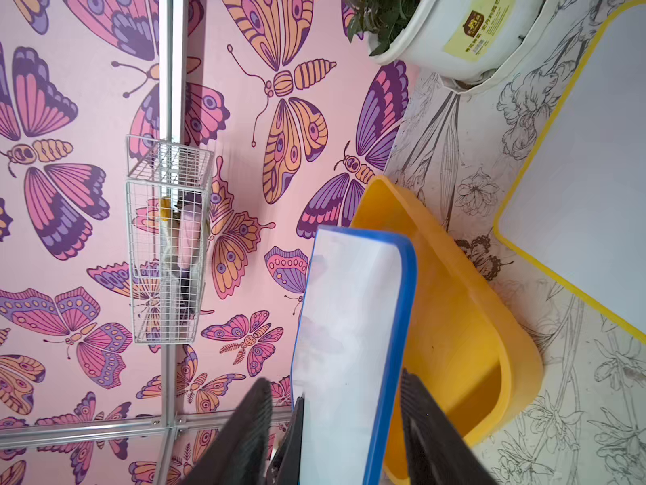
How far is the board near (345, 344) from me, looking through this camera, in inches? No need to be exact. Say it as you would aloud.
Seven inches
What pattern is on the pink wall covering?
Colourful butterflies
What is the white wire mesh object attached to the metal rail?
A wire basket
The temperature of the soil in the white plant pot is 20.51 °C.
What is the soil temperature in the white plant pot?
20.51 °C
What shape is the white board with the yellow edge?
It looks like a rectangle with rounded corners.
